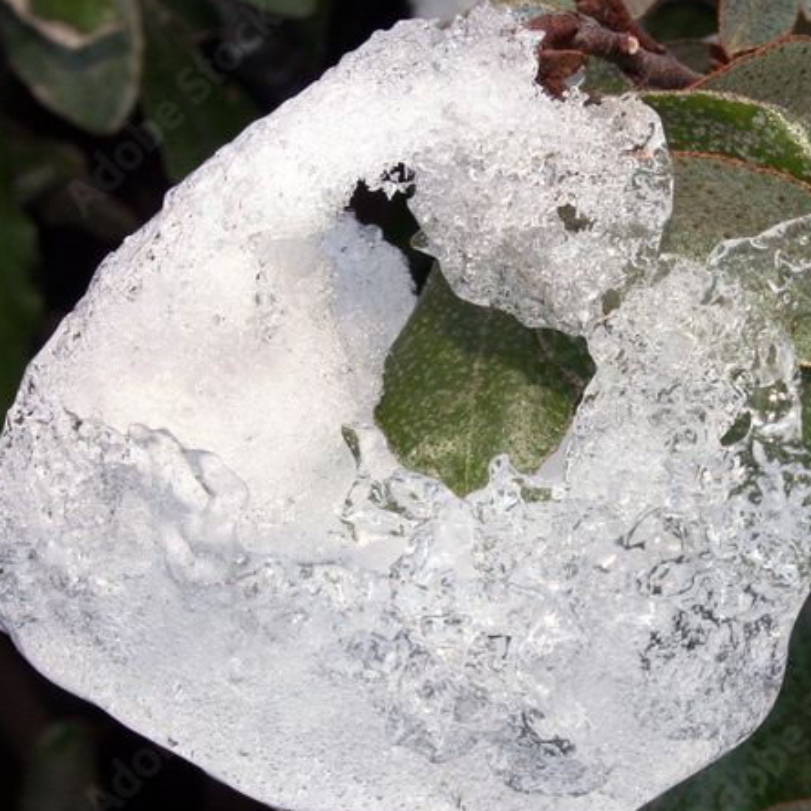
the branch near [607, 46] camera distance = 16.5 centimeters
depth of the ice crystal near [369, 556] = 15.1 centimeters
